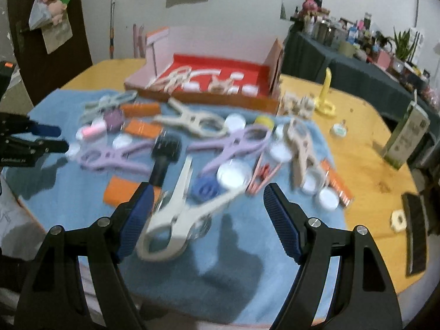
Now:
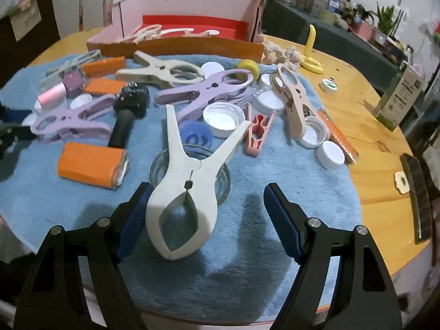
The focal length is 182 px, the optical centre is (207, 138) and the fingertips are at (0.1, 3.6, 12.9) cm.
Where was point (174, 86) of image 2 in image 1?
[202, 137]
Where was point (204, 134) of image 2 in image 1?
[217, 186]
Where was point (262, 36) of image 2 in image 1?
[279, 88]
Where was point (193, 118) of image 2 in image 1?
[216, 170]
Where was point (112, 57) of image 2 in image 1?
[147, 100]
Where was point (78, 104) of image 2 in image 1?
[120, 144]
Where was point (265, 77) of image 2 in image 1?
[279, 129]
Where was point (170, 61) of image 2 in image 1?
[200, 112]
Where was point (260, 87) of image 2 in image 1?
[274, 139]
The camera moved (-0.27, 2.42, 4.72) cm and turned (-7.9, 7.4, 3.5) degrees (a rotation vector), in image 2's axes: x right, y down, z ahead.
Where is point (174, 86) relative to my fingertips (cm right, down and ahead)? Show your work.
Same point in image 1: (202, 137)
Lens distortion: too large to triangulate
Depth by eye ~ 19.5 cm
Right of the camera ~ -3.8 cm
Down from the camera ~ -5.8 cm
Offset = (right, down, depth) - fingertips = (-3.8, -5.8, 19.5) - (0.1, 3.6, 12.9) = (-3.9, -9.4, 6.6) cm
Would closing now pinch that exact spot? no
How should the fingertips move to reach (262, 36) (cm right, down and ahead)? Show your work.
Same point in image 1: (279, 88)
Lens distortion: too large to triangulate
Depth by eye ~ 23.3 cm
Right of the camera ~ 8.2 cm
Down from the camera ~ -15.2 cm
Offset = (right, down, depth) - fingertips = (8.2, -15.2, 23.3) - (0.1, 3.6, 12.9) = (8.1, -18.8, 10.4) cm
Would closing now pinch that exact spot? no
